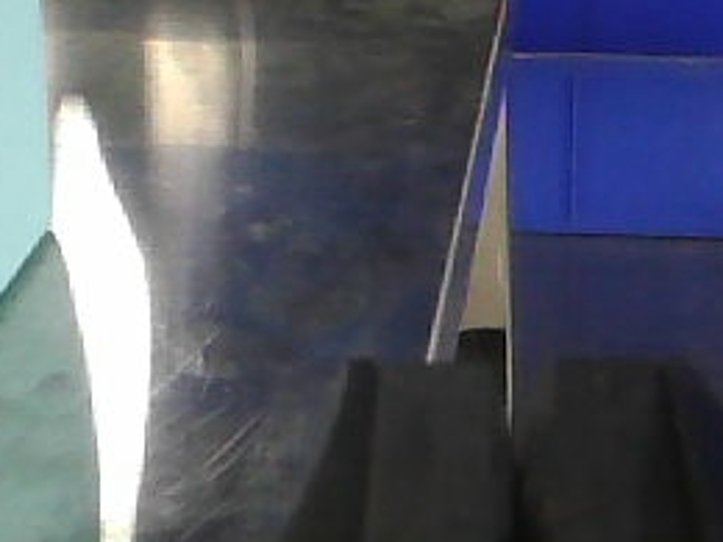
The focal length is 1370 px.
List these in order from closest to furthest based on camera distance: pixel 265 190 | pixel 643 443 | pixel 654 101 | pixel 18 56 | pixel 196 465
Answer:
1. pixel 643 443
2. pixel 196 465
3. pixel 18 56
4. pixel 265 190
5. pixel 654 101

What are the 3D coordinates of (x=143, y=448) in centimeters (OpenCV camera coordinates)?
(-4.8, 3.9, 32.3)

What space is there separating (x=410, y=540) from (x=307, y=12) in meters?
0.45

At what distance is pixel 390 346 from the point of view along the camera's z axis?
34.8 cm

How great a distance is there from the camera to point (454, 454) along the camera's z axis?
101 millimetres

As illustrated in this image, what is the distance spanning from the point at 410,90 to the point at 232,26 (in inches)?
3.56

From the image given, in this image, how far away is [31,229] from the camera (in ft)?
1.27

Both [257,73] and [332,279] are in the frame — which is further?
[257,73]

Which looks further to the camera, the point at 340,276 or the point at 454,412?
the point at 340,276

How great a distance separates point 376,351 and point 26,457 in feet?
0.27

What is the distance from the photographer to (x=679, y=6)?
4.217 feet

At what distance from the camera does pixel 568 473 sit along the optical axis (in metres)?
0.10

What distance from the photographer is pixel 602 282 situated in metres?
1.08

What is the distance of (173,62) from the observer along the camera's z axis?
0.49 meters

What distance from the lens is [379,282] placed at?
37.1cm

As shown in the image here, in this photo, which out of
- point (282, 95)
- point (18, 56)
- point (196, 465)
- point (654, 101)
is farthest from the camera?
point (654, 101)

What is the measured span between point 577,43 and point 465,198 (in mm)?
951

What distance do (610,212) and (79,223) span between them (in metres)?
0.76

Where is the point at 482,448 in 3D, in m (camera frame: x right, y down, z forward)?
(0.009, 0.013, 0.102)

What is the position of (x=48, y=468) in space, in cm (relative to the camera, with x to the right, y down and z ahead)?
(-6.7, 4.2, 31.9)

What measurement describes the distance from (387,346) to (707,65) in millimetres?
734

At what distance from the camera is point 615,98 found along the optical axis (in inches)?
41.26
